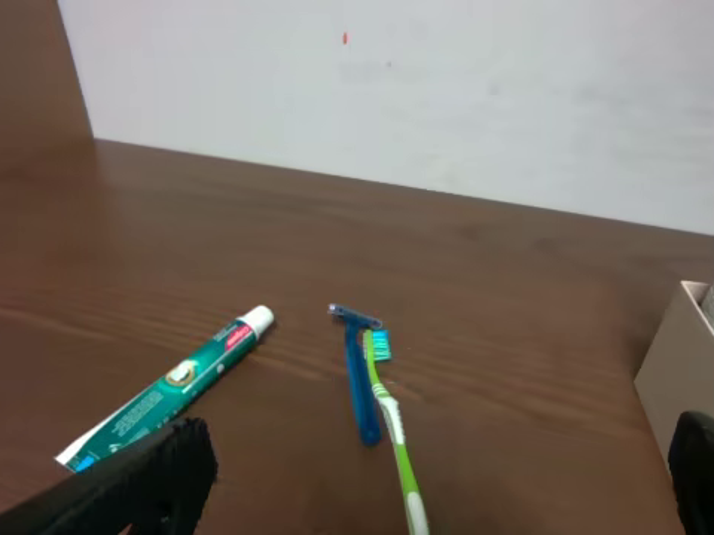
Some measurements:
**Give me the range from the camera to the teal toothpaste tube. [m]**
0.282 m

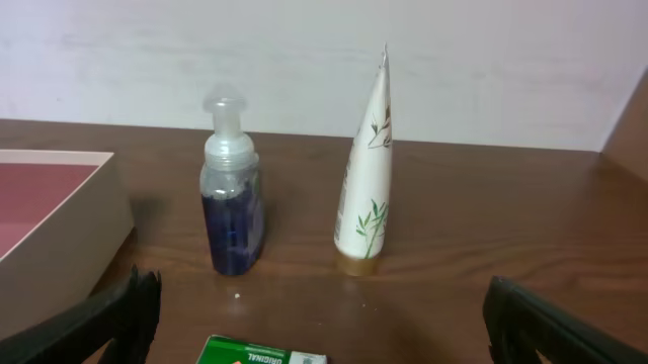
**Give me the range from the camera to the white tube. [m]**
0.278 m

